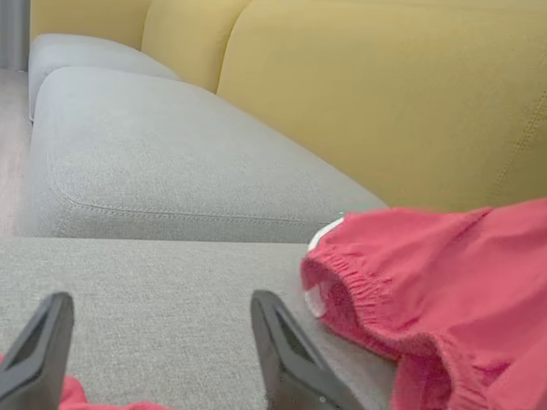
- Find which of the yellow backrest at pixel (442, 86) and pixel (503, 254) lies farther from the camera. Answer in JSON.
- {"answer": "yellow backrest at pixel (442, 86)"}
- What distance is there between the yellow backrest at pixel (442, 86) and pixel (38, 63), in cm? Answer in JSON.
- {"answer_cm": 144.9}
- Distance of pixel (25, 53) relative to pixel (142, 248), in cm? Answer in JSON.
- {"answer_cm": 331.8}
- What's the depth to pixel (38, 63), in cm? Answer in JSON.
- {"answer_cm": 163.5}
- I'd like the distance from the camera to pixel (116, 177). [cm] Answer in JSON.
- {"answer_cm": 55.3}
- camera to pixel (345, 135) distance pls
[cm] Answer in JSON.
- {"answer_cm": 100.3}
